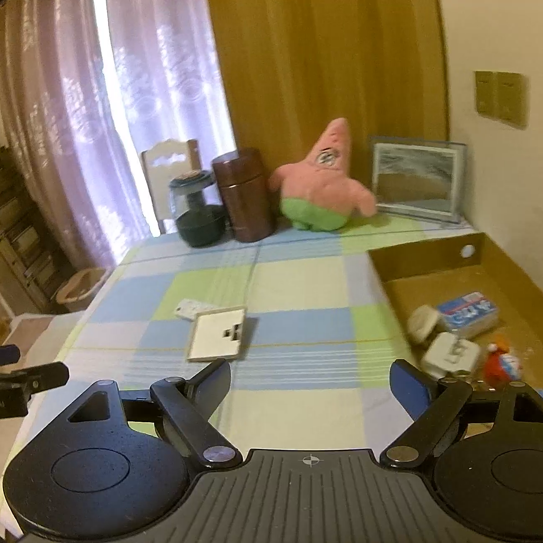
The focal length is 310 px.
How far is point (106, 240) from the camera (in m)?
1.687
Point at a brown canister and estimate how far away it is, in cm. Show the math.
Pixel: (238, 170)
Edge pixels: (223, 201), (267, 189)
Apparent span = √((267 - 223)² + (201 - 189)²) = 46 px
Real span ≈ 9.7 cm
Distance from the camera = focal length · real span / apparent span = 310 · 9.7 / 46 = 65.4 cm
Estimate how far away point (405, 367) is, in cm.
12.1
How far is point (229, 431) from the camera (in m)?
0.327
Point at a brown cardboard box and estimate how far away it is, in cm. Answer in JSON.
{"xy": [428, 272], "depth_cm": 49.1}
